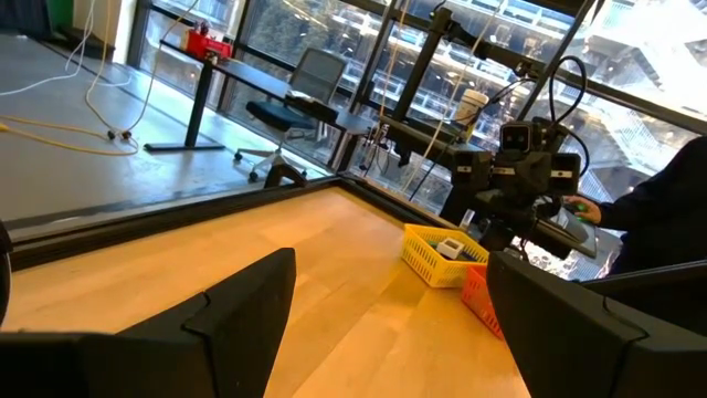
Left or right: which way must the jaws travel to line up with the yellow bin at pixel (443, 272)?
A) right
B) left
A)
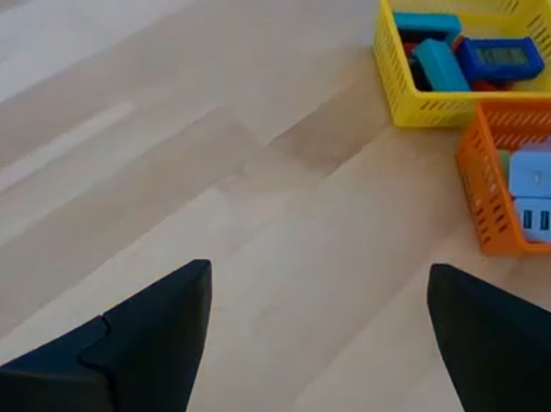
Left or right: which way must the jaws travel to line up with the yellow bin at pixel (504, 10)?
A) right
B) left
A)
